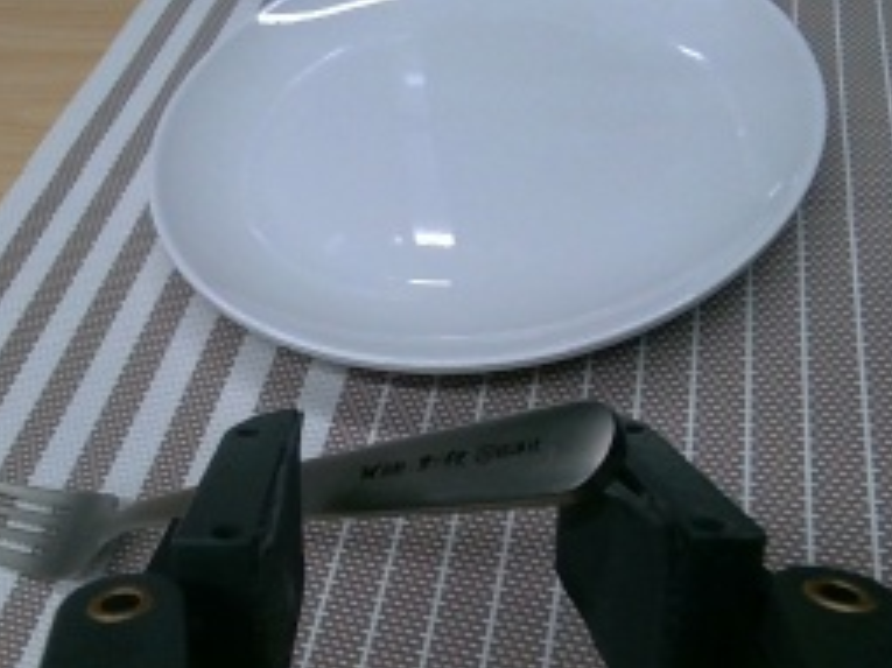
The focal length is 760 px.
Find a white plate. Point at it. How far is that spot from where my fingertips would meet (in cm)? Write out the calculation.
Where the fingertips would meet: at (429, 460), depth ≈ 11.2 cm
White plate: at (477, 176), depth ≈ 24.0 cm
Ahead = object depth - fingertip depth = 24.0 - 11.2 = 12.8 cm
Right of the fingertips ≈ 2.5 cm
Down from the fingertips ≈ -8.2 cm
Total distance = sqrt(ahead^2 + right^2 + down^2) = sqrt(12.8^2 + 2.5^2 + (-8.2)^2) = 15.4 cm
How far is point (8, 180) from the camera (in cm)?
28.5
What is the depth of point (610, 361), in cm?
20.0
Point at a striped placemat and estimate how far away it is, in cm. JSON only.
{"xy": [75, 375], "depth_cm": 22.7}
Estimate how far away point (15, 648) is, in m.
0.184
